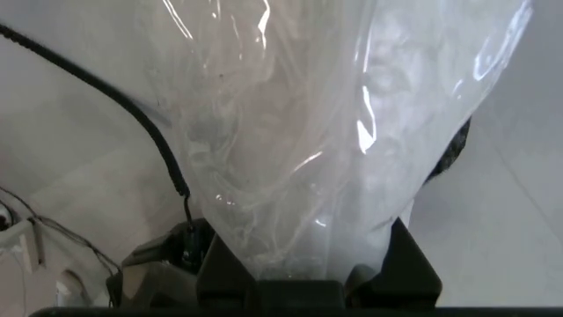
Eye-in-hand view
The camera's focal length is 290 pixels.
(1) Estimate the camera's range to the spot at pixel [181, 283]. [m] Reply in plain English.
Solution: The depth of the spot at pixel [181, 283] is 0.516 metres.
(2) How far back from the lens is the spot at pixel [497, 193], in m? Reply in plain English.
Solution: The distance from the camera to the spot at pixel [497, 193] is 0.501 metres.
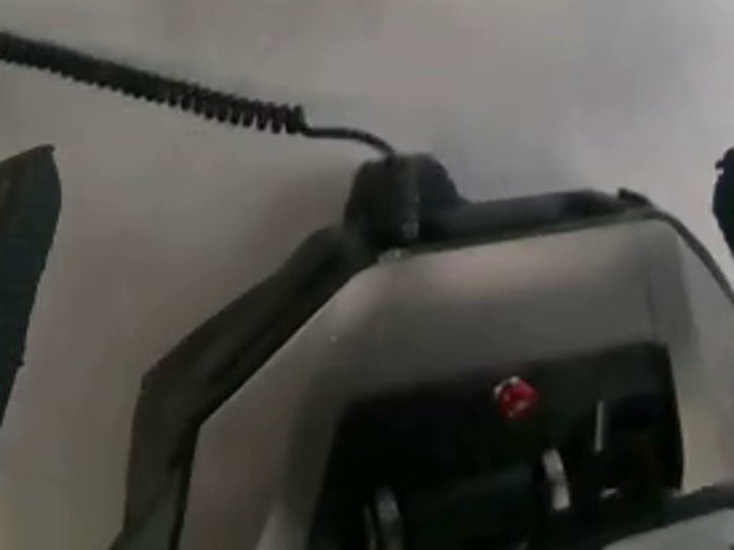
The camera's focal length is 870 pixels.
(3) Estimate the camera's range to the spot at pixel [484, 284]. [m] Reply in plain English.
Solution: The depth of the spot at pixel [484, 284] is 0.649 metres.
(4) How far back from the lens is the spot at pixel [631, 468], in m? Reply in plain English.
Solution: The distance from the camera to the spot at pixel [631, 468] is 0.743 metres.
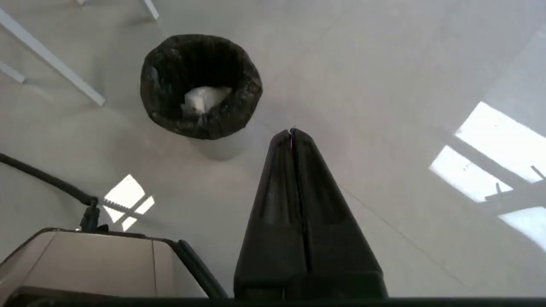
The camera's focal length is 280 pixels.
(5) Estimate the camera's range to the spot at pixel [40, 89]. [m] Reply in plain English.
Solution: The depth of the spot at pixel [40, 89] is 0.880 metres.
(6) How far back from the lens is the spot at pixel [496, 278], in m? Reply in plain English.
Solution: The distance from the camera to the spot at pixel [496, 278] is 0.641 metres.
